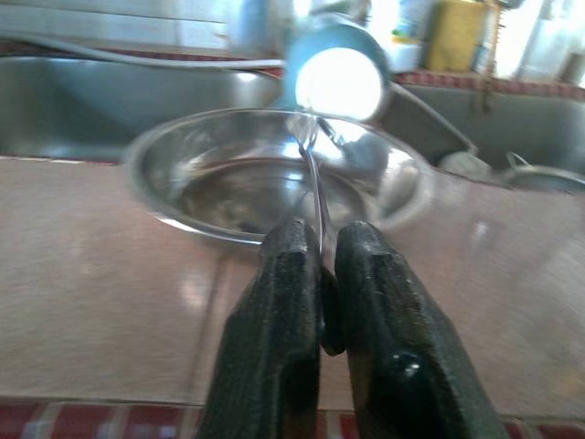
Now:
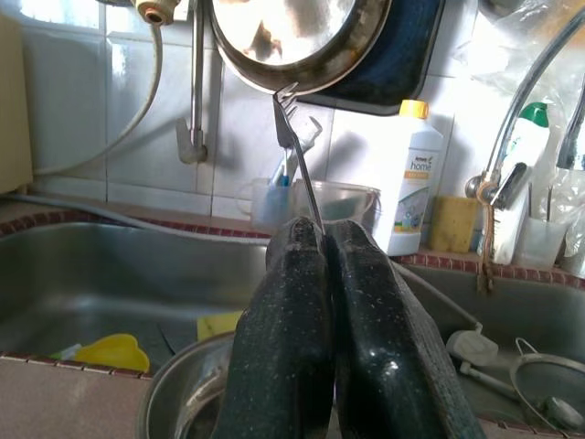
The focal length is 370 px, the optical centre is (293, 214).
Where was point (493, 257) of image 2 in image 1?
[494, 71]
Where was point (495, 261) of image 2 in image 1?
[497, 75]
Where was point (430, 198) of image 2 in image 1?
[429, 6]
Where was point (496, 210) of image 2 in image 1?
[503, 12]
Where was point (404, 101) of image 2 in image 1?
out of view
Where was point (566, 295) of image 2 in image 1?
[566, 108]
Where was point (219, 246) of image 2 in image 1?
[194, 74]
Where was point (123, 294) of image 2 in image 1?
[97, 138]
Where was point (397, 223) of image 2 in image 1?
[393, 32]
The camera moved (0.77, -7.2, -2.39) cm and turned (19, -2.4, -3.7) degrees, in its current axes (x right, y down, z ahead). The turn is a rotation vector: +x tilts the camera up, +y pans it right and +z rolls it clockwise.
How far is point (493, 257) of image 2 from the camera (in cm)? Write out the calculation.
Same point in image 1: (494, 71)
Lens distortion: small
Corrected for the turn = (494, 71) rotated by (-19, 2.4, 3.7) degrees = (506, 211)
Parallax in y = 211 - 257 = -46 px
Pixels from centre = 211 - 214 = -3 px
Depth = (focal length · move down - pixels from centre · move ahead) / parallax = (370 · (-7.2) - (-3) · (-2.39)) / (-46) = (-2664 - 7.17) / (-46) = -2671.17 / (-46) = 58.1 cm
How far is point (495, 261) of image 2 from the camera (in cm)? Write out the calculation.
Same point in image 1: (497, 75)
Lens distortion: small
Corrected for the turn = (497, 75) rotated by (-19, 2.4, 3.7) degrees = (509, 215)
Parallax in y = 215 - 261 = -46 px
Pixels from centre = 215 - 214 = 1 px
Depth = (focal length · move down - pixels from centre · move ahead) / parallax = (370 · (-7.2) - 1 · (-2.39)) / (-46) = (-2664 - (-2.39)) / (-46) = -2661.61 / (-46) = 57.9 cm
